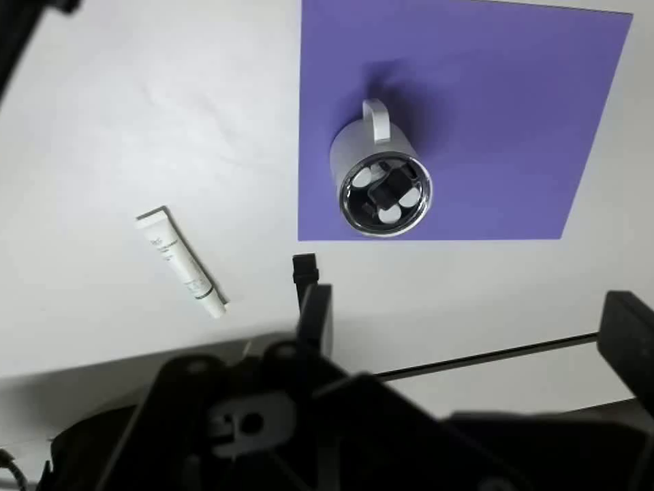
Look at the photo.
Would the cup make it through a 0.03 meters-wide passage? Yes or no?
No.
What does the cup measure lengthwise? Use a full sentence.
The real-world length of the cup comes to approximately 0.119 meters.
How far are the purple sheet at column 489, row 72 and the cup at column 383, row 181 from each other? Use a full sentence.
The 3D distance between the purple sheet at column 489, row 72 and the cup at column 383, row 181 comes to 0.171 meters.
